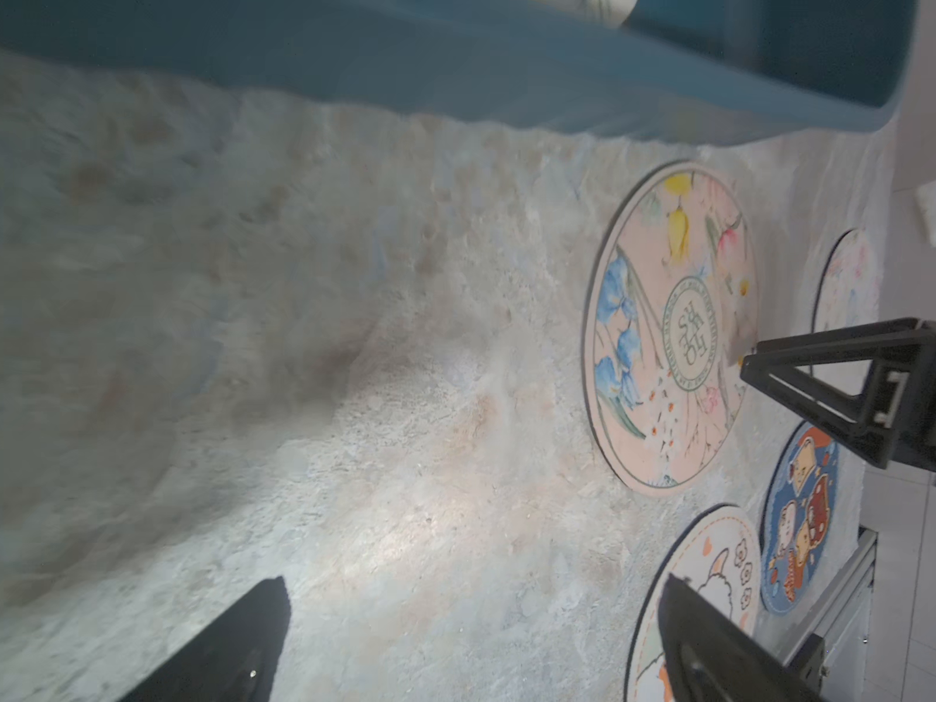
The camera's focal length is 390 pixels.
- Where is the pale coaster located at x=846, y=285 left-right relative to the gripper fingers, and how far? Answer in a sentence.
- It's 340 mm to the right.
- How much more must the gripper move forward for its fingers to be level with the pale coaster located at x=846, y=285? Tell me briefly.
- 290 mm or so.
